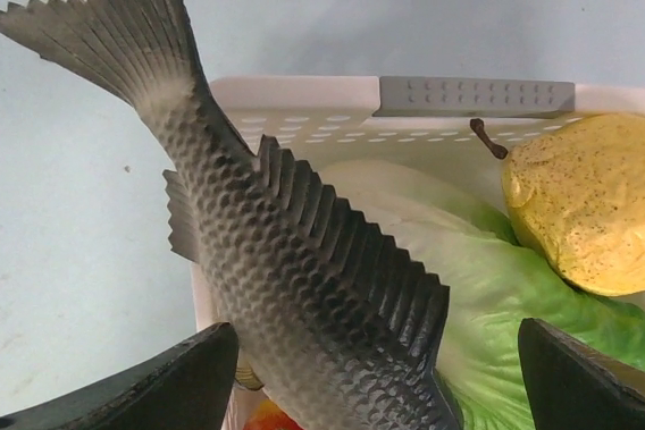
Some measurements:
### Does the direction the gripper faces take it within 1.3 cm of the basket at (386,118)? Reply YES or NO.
NO

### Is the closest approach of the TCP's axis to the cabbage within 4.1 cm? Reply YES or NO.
YES

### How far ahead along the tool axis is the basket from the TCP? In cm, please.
about 8.0 cm

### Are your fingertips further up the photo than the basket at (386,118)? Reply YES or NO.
NO

